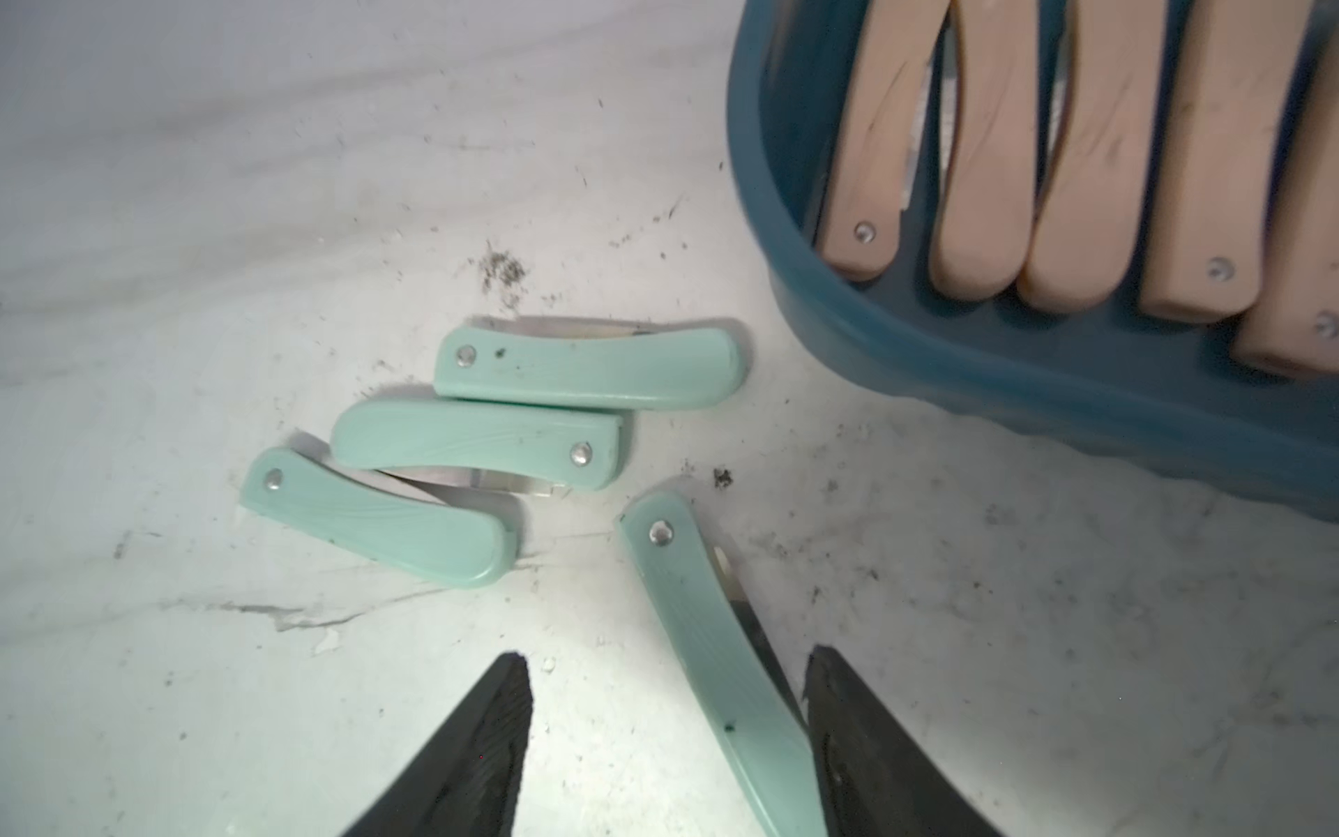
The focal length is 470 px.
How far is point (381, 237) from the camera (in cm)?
16.9
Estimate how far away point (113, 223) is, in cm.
19.2
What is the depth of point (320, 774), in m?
0.142
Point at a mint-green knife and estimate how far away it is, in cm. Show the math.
Position in the image: (555, 367)
Edges: (438, 356), (744, 373)
Span in the image = √((744 - 438)² + (373 - 356)²) = 306 px
Actual span ≈ 9.6 cm
Distance = focal length · actual span / span in the image = 470 · 9.6 / 306 = 14.7 cm
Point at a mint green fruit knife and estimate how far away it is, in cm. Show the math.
Position in the image: (513, 448)
Edges: (472, 486), (479, 402)
Span in the image = √((479 - 472)² + (486 - 402)²) = 84 px
Actual span ≈ 2.5 cm
Distance = focal length · actual span / span in the image = 470 · 2.5 / 84 = 14.0 cm
